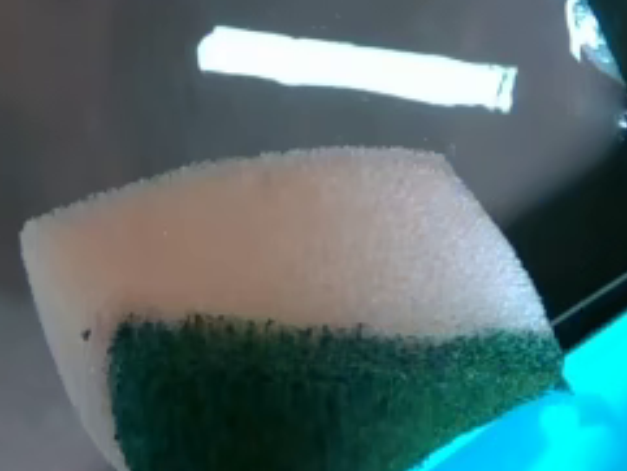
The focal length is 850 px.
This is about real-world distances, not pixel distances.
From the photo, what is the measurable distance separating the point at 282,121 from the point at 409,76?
3.6 cm

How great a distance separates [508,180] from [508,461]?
96mm

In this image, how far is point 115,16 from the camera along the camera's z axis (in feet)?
0.67

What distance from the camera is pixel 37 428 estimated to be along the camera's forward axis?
0.778 ft

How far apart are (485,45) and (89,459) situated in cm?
16.2

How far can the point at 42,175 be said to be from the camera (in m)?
0.21

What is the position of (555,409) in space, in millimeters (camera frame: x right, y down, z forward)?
(76, 55, 276)

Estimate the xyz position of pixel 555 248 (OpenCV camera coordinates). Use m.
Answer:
(0.065, 0.003, 0.237)

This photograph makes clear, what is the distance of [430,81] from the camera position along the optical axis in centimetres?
22.8

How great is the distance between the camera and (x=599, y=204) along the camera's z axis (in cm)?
24.0

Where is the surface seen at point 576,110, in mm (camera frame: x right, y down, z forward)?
(73, -35, 240)

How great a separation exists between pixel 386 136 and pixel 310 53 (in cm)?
3.1

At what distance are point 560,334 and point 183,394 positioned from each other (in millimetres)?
206

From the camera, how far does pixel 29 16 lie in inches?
7.83

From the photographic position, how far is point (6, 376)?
0.753 feet

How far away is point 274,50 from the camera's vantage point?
216mm

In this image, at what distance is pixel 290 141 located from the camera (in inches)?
8.88
